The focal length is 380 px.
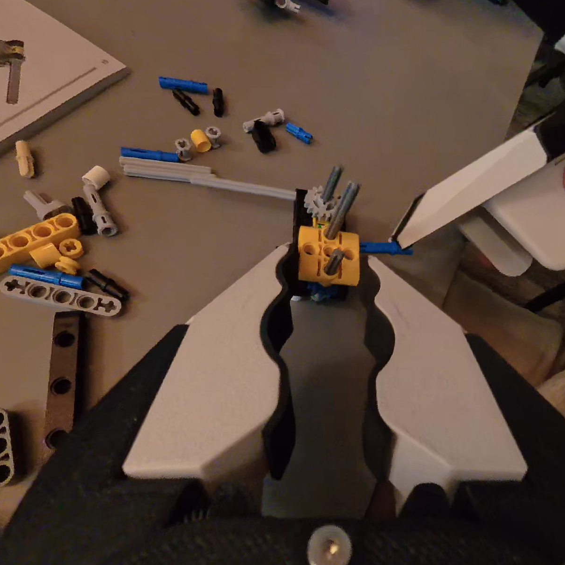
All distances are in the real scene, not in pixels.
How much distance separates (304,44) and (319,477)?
10.24 inches

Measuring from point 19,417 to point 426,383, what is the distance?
13.1 centimetres

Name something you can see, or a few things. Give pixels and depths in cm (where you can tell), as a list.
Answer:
- grey table [398,94]: 25.5 cm
- blue pin [383,247]
- small sub-assembly [328,248]: 14.9 cm

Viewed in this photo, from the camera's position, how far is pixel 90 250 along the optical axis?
167 mm

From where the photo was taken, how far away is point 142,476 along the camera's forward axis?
0.066 meters

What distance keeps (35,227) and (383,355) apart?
13.8cm

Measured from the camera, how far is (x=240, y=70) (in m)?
0.233

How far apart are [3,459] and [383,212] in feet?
0.608

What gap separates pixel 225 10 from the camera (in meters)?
0.255

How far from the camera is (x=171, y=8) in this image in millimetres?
244

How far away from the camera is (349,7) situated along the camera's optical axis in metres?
0.289

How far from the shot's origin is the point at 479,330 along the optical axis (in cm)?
19.0

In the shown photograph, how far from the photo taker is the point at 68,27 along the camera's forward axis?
0.220 meters

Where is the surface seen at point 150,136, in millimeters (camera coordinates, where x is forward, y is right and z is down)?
(198, -61, -71)

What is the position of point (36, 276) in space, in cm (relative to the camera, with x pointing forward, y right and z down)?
(15.3, -8.7, -0.2)
